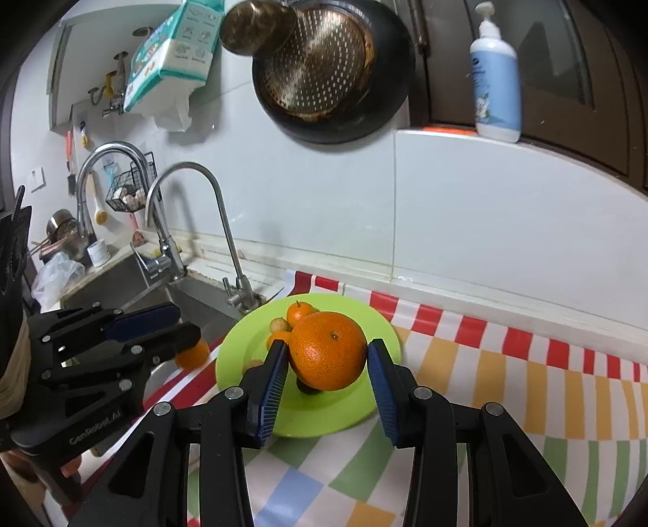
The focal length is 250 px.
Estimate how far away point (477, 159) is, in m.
0.22
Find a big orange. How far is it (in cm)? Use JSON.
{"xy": [328, 351], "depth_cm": 10.6}
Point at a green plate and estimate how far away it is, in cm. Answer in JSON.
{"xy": [344, 418], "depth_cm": 20.6}
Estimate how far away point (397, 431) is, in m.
0.06
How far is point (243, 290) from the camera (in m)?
0.39
